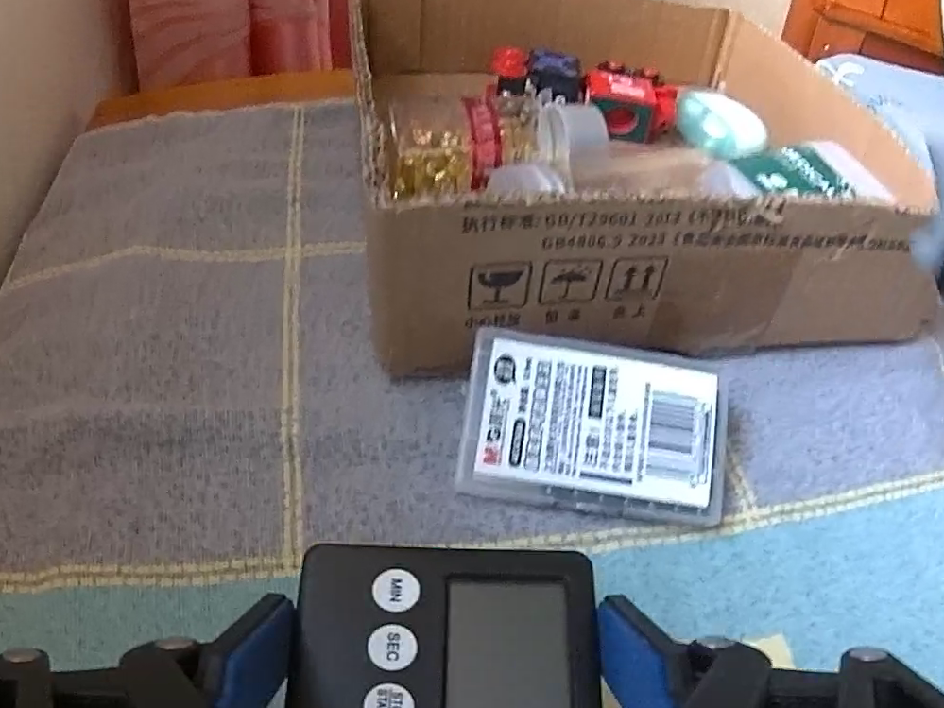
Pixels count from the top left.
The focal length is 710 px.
<question>What is the direct line distance between the black digital timer at (439, 652) and the cardboard box at (644, 278)? A rough figure will do.</question>
<answer>Around 15 cm</answer>
<question>Measure the width of the flat plastic case from the image. A rough figure will do.</question>
<answer>Around 5 cm</answer>
<question>Before I go further, how long is the flat plastic case? A rough figure will do.</question>
<answer>Around 9 cm</answer>
<question>the cardboard box or the black digital timer nearer to camera</question>
<answer>The black digital timer</answer>
